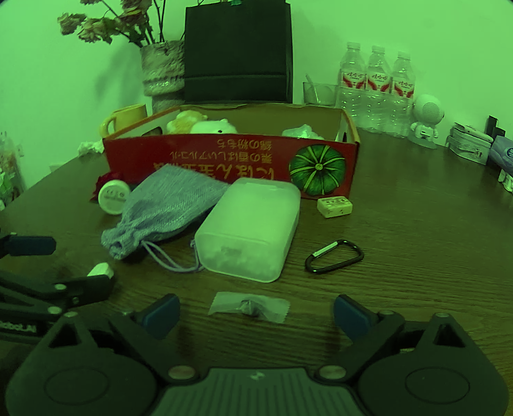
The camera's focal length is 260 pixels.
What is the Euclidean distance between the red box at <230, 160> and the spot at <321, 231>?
Close to 12.6 cm.
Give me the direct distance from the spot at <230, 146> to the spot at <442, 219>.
Best guess: 26.4 cm.
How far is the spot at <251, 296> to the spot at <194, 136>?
18.8 cm or so.
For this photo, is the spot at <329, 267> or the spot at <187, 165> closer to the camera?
The spot at <329, 267>.
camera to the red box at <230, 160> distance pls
Depth: 28.0 cm.
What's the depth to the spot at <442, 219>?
25.1 cm from the camera.
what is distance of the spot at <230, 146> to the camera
The depth is 27.1 cm.
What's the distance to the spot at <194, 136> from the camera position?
The camera is 27.2 cm from the spot at <194, 136>.
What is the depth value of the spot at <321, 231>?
Approximately 23.4 cm.
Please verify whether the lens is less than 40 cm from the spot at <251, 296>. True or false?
true
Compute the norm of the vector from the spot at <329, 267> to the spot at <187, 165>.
About 20.1 cm apart.
